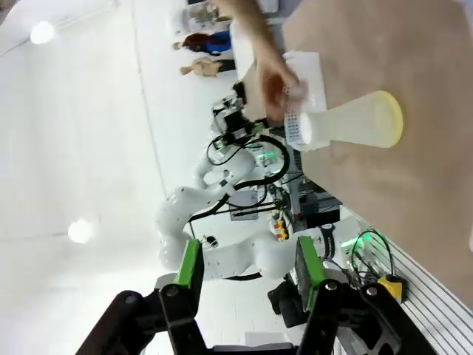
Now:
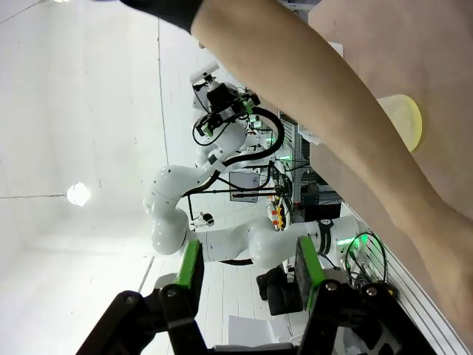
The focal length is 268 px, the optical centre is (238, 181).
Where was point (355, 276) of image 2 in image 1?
[363, 274]
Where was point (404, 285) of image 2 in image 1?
[413, 275]
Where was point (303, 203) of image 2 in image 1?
[303, 212]
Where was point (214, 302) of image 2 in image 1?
[228, 322]
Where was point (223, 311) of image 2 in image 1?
[238, 328]
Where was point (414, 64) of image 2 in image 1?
[387, 59]
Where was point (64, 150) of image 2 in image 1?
[61, 189]
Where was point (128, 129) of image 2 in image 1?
[122, 162]
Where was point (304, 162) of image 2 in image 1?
[299, 173]
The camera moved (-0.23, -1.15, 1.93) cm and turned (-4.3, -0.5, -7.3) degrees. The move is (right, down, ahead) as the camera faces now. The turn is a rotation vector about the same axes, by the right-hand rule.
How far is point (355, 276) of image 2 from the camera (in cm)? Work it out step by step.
Same point in image 1: (363, 274)
Lens distortion: too large to triangulate
Depth by eye: about 84.7 cm
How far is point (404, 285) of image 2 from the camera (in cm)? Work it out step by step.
Same point in image 1: (413, 275)
Lens distortion: too large to triangulate
Depth by eye: about 58.3 cm
